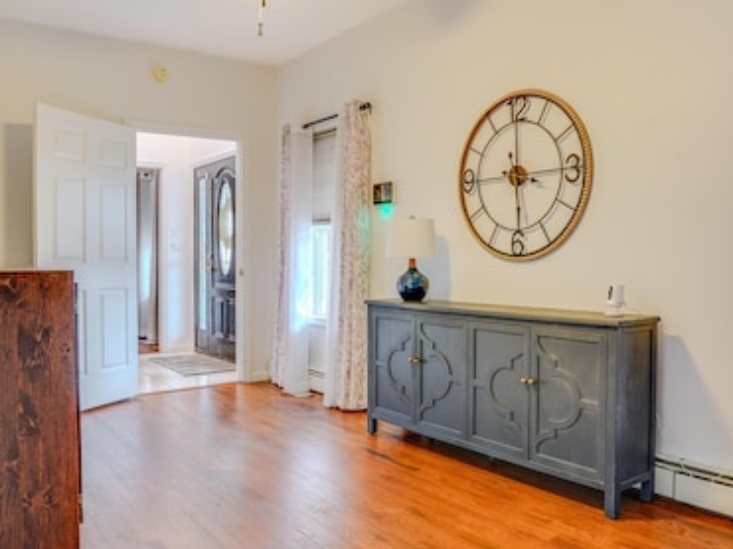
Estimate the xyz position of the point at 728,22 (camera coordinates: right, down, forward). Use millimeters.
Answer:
(1541, -1073, 2648)

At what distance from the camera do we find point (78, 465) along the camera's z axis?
232cm

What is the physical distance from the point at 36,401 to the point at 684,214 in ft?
8.93

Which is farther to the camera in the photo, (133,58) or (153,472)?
(133,58)

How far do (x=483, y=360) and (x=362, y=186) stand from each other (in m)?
1.84

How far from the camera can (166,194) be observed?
25.7 ft

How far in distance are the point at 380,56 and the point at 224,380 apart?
3.15 metres

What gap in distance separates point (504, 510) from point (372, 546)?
678 millimetres

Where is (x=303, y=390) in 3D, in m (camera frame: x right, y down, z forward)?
(-0.51, 0.94, 5.26)

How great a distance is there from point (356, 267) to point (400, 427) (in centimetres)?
121

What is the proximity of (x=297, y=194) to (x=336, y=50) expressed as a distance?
118 centimetres

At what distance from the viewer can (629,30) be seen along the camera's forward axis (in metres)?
3.02

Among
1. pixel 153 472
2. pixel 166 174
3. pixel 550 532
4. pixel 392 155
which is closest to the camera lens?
pixel 550 532

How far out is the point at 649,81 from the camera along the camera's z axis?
2.94m

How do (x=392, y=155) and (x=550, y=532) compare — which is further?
(x=392, y=155)

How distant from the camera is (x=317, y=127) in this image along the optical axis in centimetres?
527

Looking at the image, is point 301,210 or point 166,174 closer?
point 301,210

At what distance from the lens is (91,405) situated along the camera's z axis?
4.74 metres

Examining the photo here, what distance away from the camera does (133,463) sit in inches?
138

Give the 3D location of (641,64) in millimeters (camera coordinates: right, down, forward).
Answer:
(1306, -1000, 2970)

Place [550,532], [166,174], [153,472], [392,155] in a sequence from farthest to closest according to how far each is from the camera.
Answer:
[166,174], [392,155], [153,472], [550,532]

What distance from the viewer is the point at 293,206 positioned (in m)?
5.25

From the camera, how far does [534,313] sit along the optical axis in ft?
10.2
